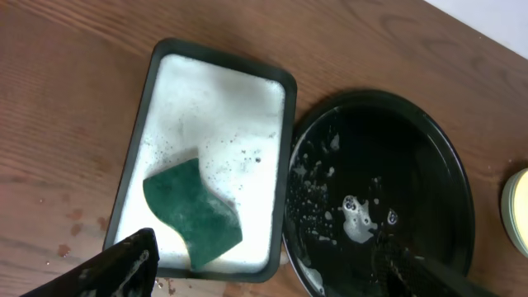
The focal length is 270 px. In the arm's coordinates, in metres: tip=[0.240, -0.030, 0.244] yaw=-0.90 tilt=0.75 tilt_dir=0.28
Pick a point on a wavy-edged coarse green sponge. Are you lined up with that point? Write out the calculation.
Wavy-edged coarse green sponge: pixel (191, 212)
Spot straight below the gripper: (196, 220)
Offset right in the picture ≈ -0.005 m
Offset up in the picture ≈ 0.009 m
Picture right, in the arm's axes = (cos(yaw), sin(yaw)) = (cos(-0.90), sin(-0.90)) = (0.622, -0.783)
Picture up, in the arm's axes = (-sin(yaw), cos(yaw)) = (0.783, 0.622)
Move = offset right × picture right + offset up × picture up = -0.005 × (0.622, -0.783) + 0.009 × (0.783, 0.622) = (0.004, 0.010) m
New position = tip + move = (0.240, -0.030) + (0.004, 0.010) = (0.244, -0.020) m
Distance to move = √(0.004² + 0.010²) = 0.011 m
Lined up (within 0.02 m)? 0.011 < 0.02, so yes
